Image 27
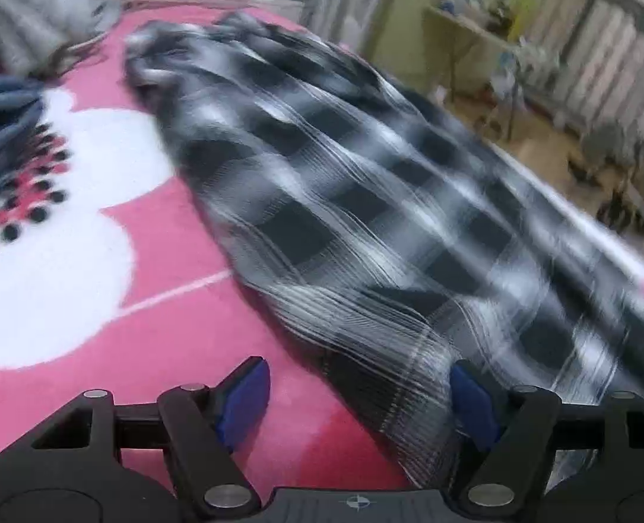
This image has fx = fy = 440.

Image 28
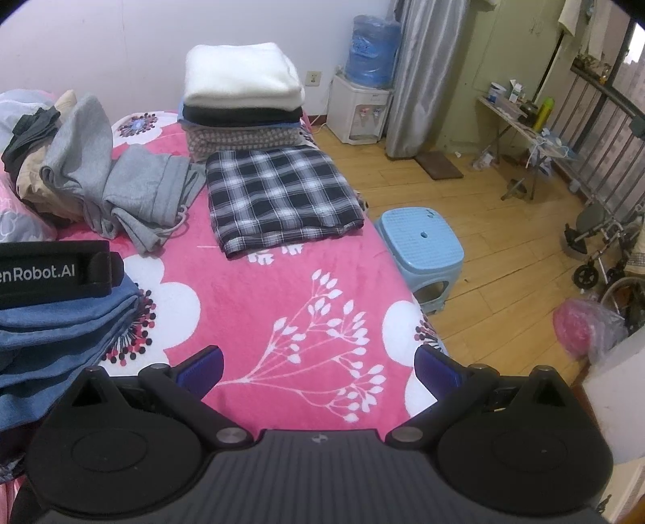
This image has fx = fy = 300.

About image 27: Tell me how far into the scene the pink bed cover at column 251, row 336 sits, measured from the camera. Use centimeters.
17.0
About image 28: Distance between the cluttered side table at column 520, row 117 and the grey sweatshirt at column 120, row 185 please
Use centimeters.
176.0
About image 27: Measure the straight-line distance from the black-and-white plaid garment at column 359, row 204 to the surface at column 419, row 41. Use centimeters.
186.2
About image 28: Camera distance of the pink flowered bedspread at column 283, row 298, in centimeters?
39.8
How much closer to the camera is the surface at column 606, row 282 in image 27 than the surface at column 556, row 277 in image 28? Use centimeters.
98.1
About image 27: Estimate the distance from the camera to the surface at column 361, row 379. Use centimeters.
15.2
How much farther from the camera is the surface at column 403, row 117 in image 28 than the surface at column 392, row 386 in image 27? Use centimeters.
119.2
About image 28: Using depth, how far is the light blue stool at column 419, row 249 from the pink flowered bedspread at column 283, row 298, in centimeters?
53.4
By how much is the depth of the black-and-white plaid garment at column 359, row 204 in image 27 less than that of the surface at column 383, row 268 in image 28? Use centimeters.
22.6
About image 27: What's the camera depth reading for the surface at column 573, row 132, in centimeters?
244.6
